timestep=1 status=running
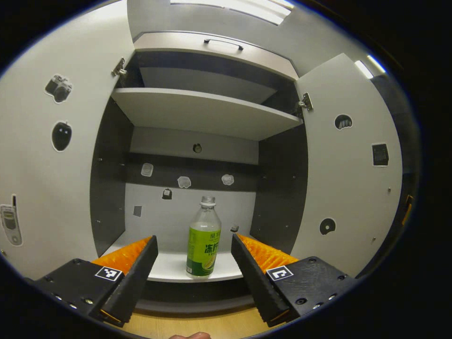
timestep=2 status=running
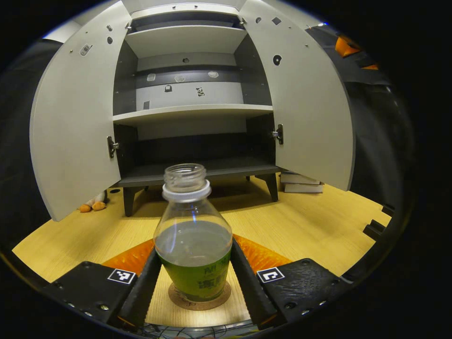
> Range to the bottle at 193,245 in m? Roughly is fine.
Approximately 0.09 metres
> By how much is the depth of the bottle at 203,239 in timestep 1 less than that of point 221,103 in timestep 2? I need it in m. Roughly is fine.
0.38 metres
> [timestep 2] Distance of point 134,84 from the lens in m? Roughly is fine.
Approximately 0.44 metres
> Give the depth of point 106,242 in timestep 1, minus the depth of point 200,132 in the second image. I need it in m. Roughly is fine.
-0.35 metres
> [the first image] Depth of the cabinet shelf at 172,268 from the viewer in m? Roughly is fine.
Approximately 0.25 metres
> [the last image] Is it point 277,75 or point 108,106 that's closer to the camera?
Point 108,106
